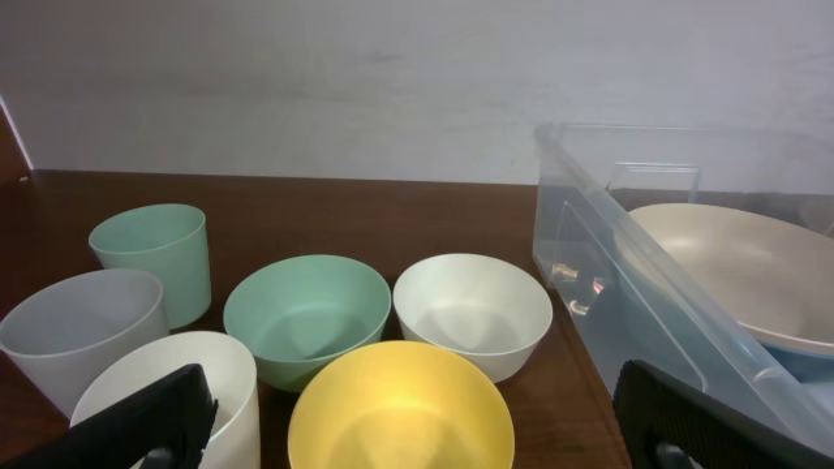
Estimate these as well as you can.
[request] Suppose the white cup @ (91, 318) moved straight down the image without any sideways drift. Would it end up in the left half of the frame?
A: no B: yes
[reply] B
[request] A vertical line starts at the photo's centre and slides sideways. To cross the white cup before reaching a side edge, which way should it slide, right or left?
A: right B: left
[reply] B
